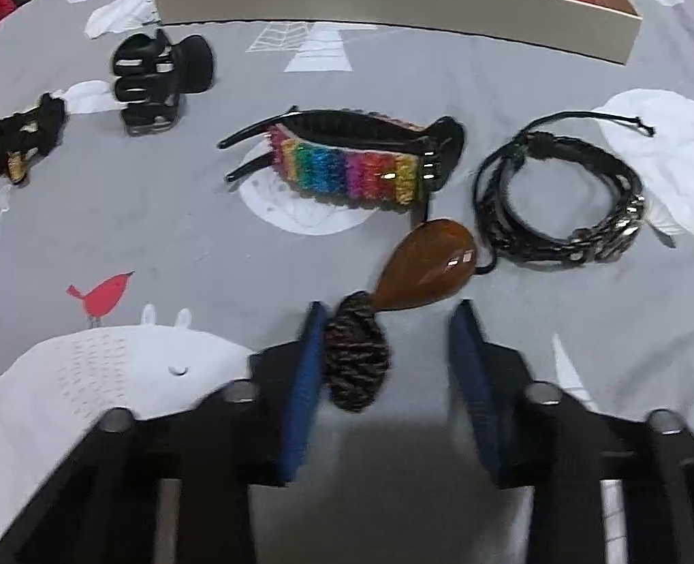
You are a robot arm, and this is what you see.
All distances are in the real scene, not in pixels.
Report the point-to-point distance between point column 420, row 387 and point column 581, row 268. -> 2.8 inches
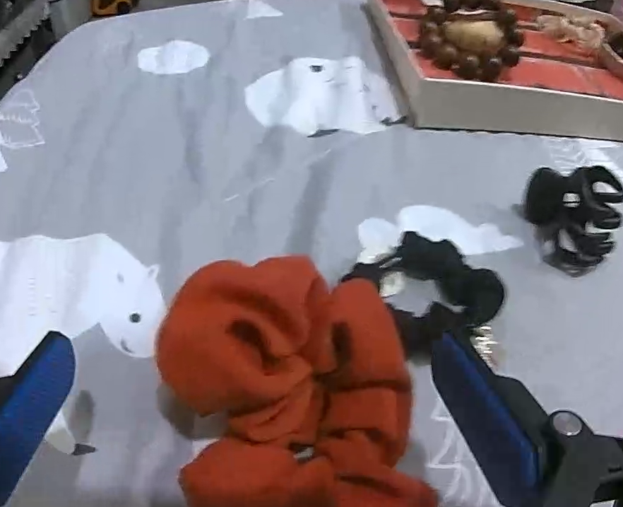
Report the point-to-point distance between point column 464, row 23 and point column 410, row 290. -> 10.2 inches
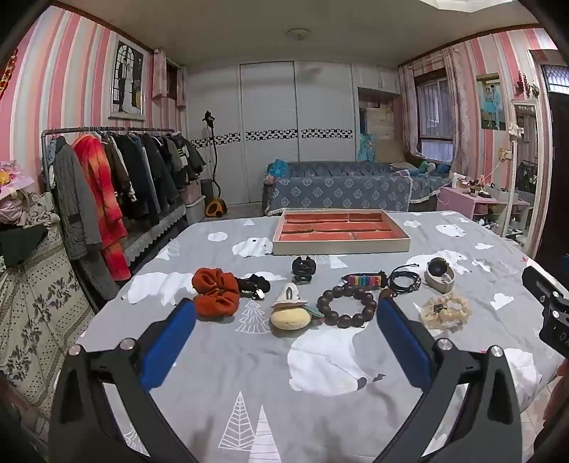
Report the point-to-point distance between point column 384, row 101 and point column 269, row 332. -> 177.9 inches
